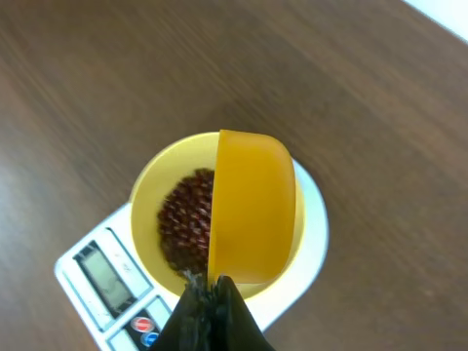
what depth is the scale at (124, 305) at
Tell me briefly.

The z-distance from the camera to the scale at (124, 305) is 0.256 meters.

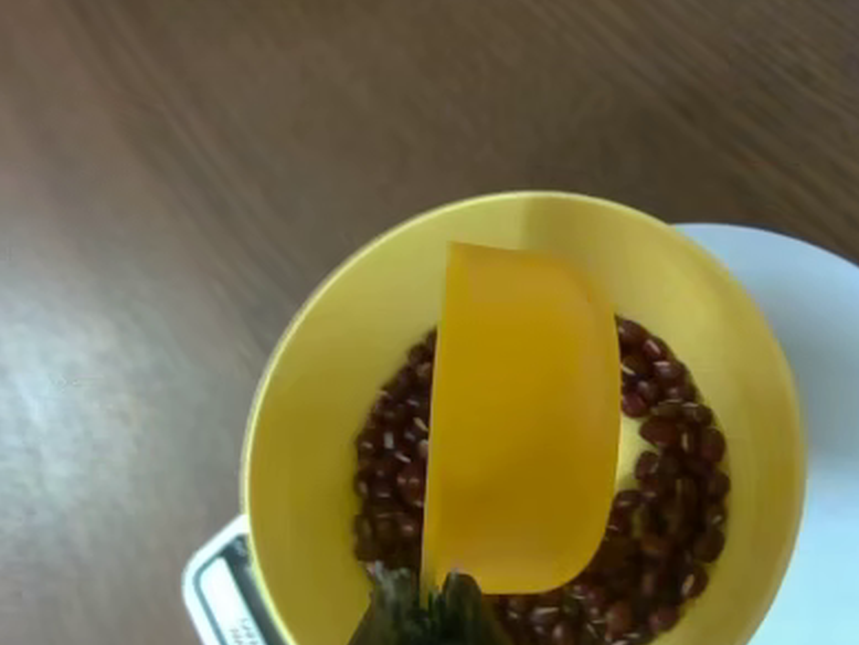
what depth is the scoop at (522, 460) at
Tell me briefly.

The z-distance from the camera to the scoop at (522, 460) is 0.109 meters.

